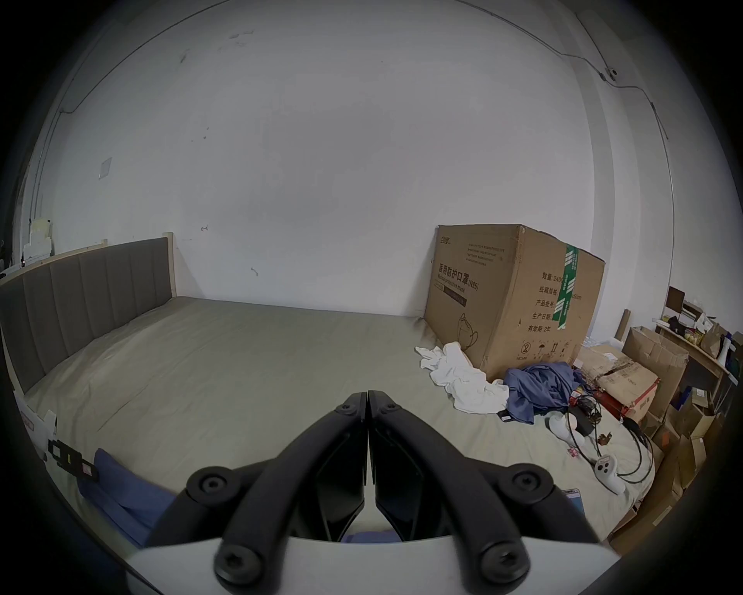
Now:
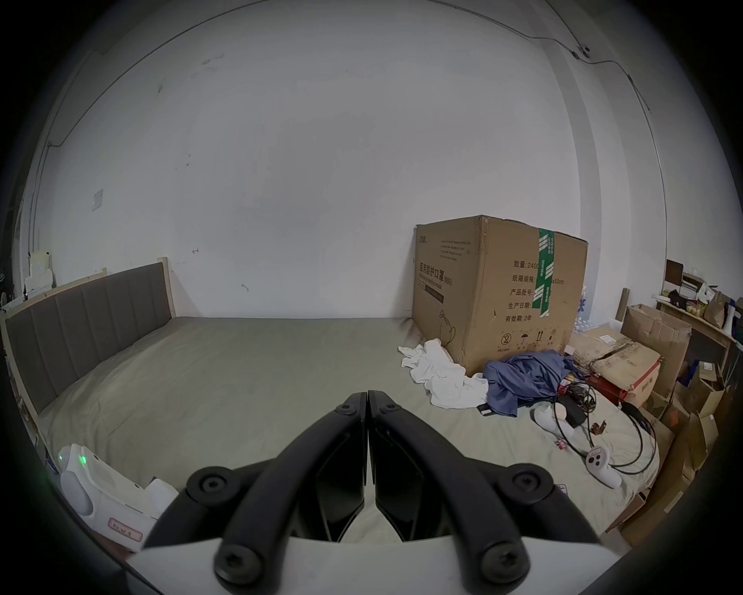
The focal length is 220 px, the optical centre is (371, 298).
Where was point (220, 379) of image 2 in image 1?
[227, 369]
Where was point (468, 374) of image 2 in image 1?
[488, 380]
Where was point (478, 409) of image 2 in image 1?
[498, 415]
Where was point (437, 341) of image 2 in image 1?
[456, 344]
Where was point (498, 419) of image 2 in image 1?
[517, 426]
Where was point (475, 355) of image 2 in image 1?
[496, 361]
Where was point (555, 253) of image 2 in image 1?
[577, 269]
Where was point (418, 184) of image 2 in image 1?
[444, 185]
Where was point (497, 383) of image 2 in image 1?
[517, 391]
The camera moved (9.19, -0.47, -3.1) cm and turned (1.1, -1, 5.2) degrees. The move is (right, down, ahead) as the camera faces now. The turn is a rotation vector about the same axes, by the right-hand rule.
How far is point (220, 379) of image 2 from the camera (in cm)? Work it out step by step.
Match in image 1: (227, 369)
Lens distortion: too large to triangulate
Estimated depth ~ 55.9 cm
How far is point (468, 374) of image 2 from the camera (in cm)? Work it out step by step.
Match in image 1: (488, 380)
Lens distortion: too large to triangulate
Estimated depth ~ 62.2 cm
